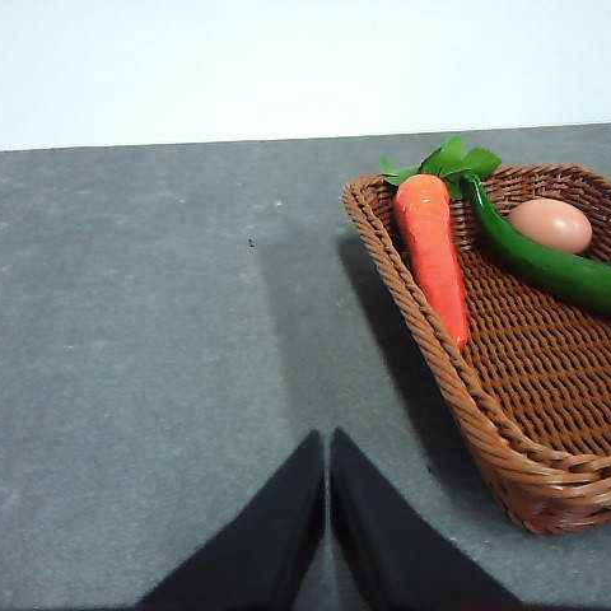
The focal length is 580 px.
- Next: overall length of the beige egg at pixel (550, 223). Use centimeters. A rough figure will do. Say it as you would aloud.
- Six centimetres
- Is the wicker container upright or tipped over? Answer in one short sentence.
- It is upright.
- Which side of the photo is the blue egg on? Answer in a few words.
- The right, but it's beige, not blue.
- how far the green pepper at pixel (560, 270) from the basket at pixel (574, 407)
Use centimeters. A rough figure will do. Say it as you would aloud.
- Eleven centimetres
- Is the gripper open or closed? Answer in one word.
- Closed
